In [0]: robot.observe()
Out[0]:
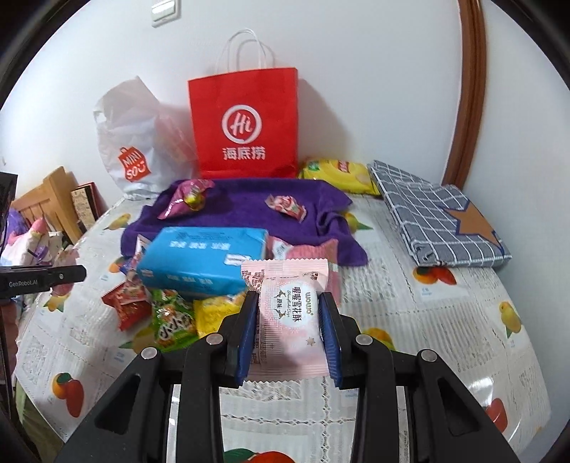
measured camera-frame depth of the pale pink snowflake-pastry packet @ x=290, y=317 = 0.097 m
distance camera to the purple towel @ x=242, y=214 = 0.397 m
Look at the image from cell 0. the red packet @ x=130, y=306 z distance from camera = 0.208 m
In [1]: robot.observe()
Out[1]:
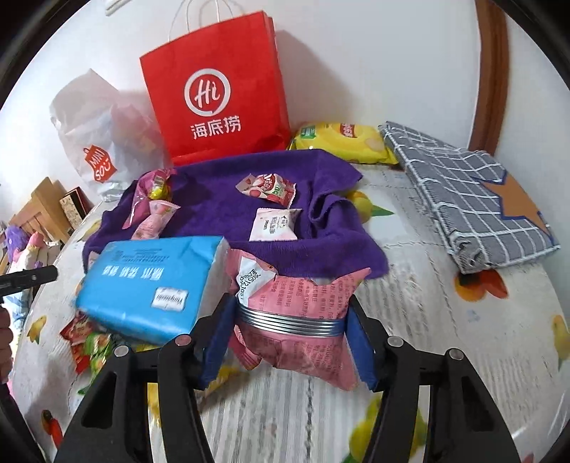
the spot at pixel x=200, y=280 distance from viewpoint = 0.135 m
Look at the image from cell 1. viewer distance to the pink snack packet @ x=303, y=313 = 0.093 m
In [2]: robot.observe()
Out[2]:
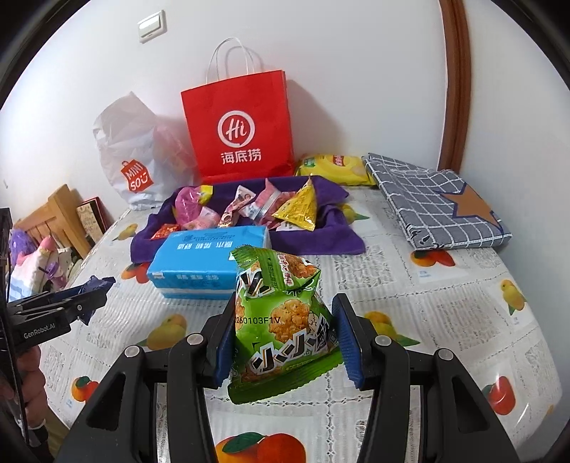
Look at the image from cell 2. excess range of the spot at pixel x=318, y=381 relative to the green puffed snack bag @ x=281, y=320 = 0.089 m
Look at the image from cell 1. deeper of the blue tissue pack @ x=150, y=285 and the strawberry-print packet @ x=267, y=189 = The strawberry-print packet
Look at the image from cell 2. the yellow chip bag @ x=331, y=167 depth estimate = 0.481 m
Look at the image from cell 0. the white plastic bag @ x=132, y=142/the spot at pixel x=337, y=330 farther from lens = The white plastic bag @ x=132, y=142
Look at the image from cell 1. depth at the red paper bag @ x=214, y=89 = 0.265 m
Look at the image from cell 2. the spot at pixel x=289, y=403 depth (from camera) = 0.159 m
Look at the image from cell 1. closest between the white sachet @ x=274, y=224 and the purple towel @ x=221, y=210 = The white sachet
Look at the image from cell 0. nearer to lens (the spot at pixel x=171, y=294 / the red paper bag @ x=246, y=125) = The spot at pixel x=171, y=294
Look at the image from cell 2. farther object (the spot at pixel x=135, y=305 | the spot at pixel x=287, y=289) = The spot at pixel x=135, y=305
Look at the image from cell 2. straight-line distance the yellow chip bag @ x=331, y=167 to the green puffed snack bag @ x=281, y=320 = 0.457 m
